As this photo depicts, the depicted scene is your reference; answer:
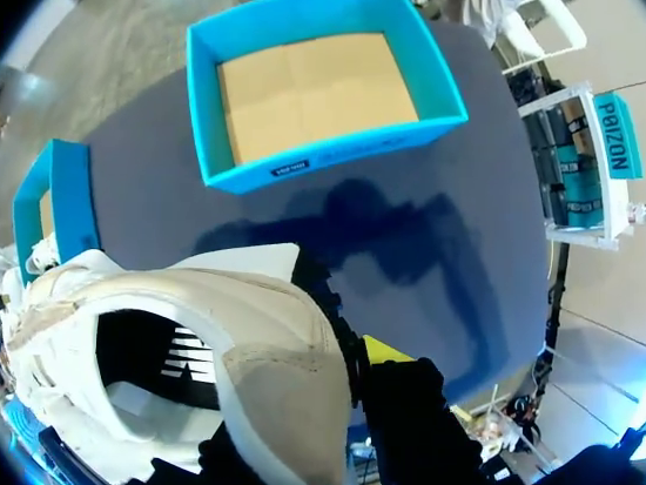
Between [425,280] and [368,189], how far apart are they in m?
0.207

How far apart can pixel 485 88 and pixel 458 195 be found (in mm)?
296

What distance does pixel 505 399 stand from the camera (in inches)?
54.46

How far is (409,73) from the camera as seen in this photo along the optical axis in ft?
1.213

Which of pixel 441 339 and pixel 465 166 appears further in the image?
pixel 441 339

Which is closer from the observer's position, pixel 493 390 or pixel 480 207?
pixel 480 207

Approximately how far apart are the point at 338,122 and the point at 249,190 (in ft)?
0.653

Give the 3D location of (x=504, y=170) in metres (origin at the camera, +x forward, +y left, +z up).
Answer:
(0.428, -0.402, 0.165)

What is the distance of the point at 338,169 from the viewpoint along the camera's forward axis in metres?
0.420

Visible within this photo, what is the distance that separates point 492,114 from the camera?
412 mm

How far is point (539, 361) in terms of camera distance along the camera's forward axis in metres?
1.340

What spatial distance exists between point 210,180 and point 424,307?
0.436 m

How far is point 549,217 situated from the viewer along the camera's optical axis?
1012 millimetres

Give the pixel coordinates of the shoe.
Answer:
(266, 356)

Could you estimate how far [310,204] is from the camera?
0.425 m

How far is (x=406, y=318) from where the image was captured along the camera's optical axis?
0.454 meters

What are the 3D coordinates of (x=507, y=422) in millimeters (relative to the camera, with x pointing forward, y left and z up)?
(1219, -1533, -1540)

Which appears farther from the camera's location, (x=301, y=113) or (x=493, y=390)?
(x=493, y=390)
